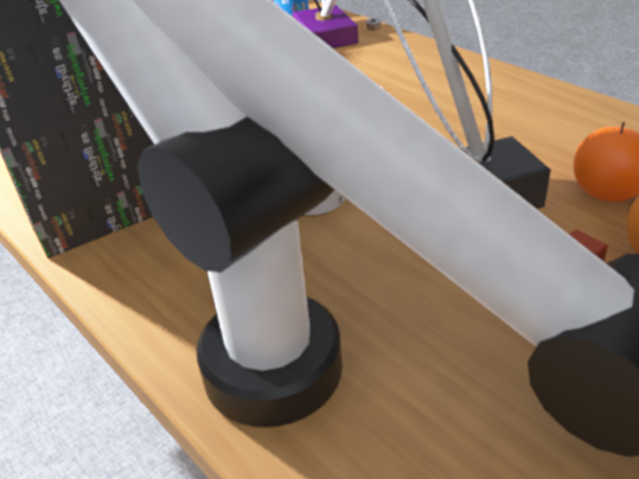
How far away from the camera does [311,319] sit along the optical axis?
43.5cm

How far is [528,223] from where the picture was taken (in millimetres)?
312

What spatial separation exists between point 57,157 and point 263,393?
0.262 meters

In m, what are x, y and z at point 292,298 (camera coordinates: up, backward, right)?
(-0.034, -0.381, -0.016)

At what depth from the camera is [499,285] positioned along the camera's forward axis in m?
0.314

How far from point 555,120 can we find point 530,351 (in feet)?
1.063

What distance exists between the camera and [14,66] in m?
0.468

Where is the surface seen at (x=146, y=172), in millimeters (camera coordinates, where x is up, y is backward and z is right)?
(34, -334, -87)

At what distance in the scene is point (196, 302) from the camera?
50.6 centimetres

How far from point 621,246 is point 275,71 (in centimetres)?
34.7

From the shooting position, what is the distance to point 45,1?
1.500 ft

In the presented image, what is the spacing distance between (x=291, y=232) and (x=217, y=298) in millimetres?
62

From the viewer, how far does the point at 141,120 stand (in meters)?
0.336

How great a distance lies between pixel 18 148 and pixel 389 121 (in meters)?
0.319

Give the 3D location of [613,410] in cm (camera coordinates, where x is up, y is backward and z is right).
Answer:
(-8.1, -31.1, 13.9)

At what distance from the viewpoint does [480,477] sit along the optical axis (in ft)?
1.239

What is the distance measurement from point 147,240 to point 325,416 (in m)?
0.242

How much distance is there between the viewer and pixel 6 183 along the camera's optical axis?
0.657m
